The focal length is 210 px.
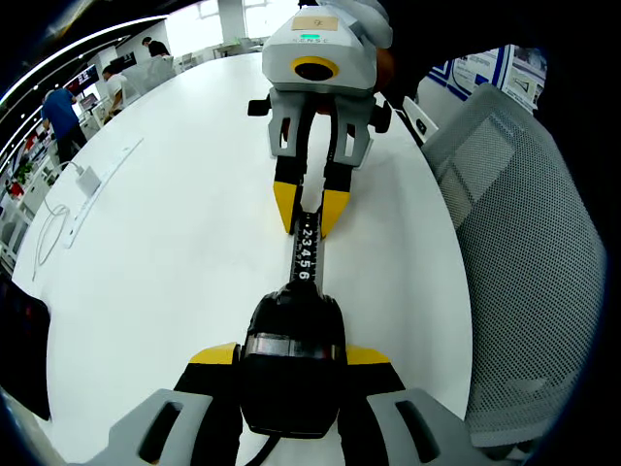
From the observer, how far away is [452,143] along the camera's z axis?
0.245m

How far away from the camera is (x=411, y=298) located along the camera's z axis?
16.4 centimetres

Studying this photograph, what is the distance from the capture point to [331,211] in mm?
171

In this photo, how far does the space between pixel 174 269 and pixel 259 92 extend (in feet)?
1.568

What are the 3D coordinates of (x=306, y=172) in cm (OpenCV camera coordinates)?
(0.6, -6.5, 17.3)

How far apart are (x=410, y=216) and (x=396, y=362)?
15.5 cm

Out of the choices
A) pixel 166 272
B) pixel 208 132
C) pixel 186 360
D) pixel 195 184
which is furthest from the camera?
pixel 208 132

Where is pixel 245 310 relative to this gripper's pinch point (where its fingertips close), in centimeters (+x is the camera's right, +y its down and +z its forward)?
(-4.8, -0.7, 4.5)

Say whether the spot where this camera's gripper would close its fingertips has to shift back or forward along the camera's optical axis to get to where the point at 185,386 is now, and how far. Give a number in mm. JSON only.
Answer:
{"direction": "back", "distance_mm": 55}

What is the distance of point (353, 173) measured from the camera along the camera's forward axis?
242 mm

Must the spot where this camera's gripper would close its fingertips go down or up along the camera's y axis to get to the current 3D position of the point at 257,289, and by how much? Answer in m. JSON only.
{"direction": "up", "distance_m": 0.022}

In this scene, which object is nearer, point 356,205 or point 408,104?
point 356,205

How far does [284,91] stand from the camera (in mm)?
144

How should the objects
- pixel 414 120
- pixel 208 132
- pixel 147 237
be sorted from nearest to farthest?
pixel 147 237
pixel 208 132
pixel 414 120

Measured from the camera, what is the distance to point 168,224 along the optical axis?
205 millimetres

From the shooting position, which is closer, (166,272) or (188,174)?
(166,272)

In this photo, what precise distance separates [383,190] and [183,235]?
23.3 cm

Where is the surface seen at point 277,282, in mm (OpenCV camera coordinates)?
(-19, 30, 173)

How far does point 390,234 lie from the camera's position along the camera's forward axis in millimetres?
197

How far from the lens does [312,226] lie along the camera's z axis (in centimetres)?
18.9

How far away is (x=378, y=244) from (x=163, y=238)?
229 mm

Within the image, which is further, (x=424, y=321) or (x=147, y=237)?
(x=147, y=237)

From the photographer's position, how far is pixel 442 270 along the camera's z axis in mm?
176

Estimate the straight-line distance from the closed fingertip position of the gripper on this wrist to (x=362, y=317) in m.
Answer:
0.064

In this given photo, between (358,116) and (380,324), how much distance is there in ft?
0.562

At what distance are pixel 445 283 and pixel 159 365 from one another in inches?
11.14

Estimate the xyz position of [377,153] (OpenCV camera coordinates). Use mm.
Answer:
(116, -137, 268)
